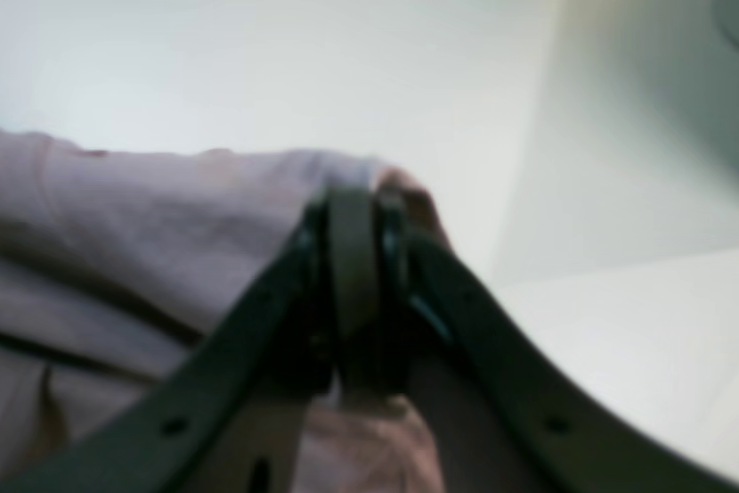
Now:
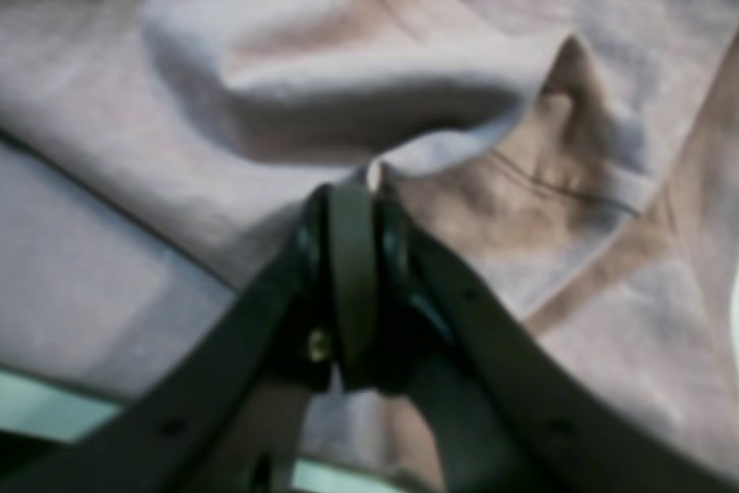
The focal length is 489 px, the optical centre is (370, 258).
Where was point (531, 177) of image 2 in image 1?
out of view
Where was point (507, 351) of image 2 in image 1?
on the gripper
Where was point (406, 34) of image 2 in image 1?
out of view
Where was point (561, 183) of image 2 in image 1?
out of view
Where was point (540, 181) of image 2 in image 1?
out of view
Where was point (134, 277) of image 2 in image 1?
out of view
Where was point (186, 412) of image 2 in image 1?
on the gripper
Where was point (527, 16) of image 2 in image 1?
out of view
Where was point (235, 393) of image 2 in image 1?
on the gripper
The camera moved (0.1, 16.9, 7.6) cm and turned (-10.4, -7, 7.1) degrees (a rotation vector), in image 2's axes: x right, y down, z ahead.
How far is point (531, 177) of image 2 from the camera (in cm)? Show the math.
Same point in image 1: out of view, so can't triangulate
Depth by eye ≈ 12.2 cm
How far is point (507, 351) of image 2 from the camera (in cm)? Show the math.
Same point in image 1: it moves with the camera, so can't triangulate
Depth by eye ≈ 7.0 cm
